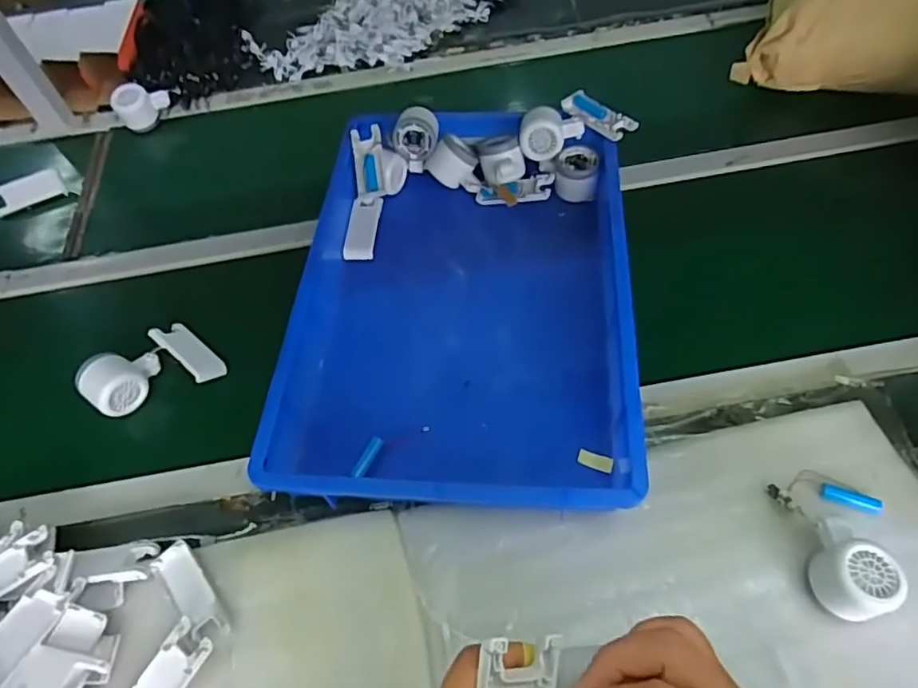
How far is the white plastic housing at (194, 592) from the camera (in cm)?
55.7
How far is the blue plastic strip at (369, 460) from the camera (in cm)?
61.8
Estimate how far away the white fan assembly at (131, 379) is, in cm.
68.6
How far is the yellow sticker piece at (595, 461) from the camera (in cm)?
60.6
